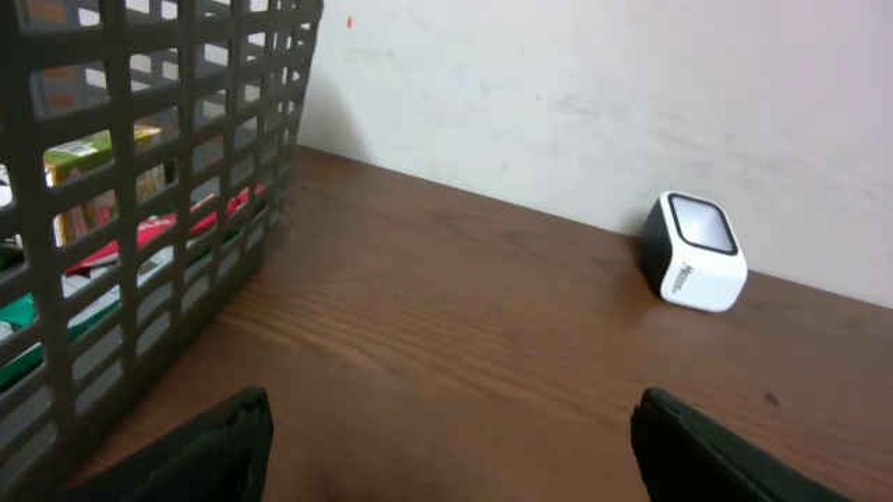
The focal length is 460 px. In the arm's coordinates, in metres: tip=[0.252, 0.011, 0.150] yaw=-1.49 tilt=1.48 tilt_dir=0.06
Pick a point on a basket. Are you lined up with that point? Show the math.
Basket: at (116, 237)
Where the gripper would land if it went straight down: below the image
Offset right in the image ≈ -0.124 m
Offset up in the image ≈ 0.089 m
Image right, in the arm's axes = (cos(yaw), sin(yaw)) = (cos(-1.49), sin(-1.49)) = (0.081, -0.997)
Image up, in the arm's axes = (-sin(yaw), cos(yaw)) = (0.997, 0.081)
Move = offset right · image right + offset up · image up = -0.124 · (0.081, -0.997) + 0.089 · (0.997, 0.081) = (0.079, 0.131) m
New position = tip + move = (0.252, 0.011) + (0.079, 0.131) = (0.331, 0.142) m
Distance to move = √(0.079² + 0.131²) = 0.153 m
Lined up (within 0.02 m)? 0.153 ≥ 0.02, so no
